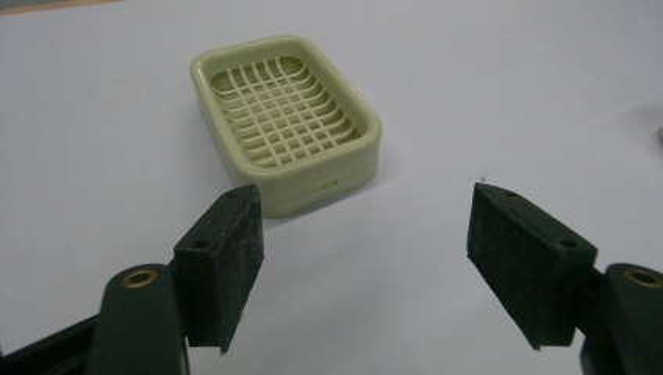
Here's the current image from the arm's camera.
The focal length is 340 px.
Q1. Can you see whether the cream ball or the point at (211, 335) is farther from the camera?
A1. not visible

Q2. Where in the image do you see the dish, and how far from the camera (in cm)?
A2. (285, 117), 21 cm

